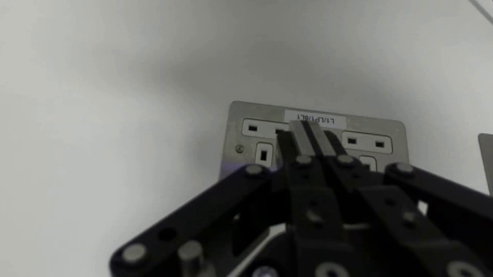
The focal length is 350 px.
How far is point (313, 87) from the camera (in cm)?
30.7
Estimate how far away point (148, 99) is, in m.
0.30
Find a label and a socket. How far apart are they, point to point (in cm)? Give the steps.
Label: at (332, 121), depth ~ 28.9 cm
Socket: at (258, 120), depth ~ 28.9 cm
Difference in the image plane ~ 6.2 cm
Depth difference = 28.9 - 28.9 = 0.0 cm
Distance = sqrt(difference in the image plane**2 + depth difference**2) = sqrt(6.2**2 + 0.0**2) = 6.2 cm
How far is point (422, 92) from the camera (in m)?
0.30
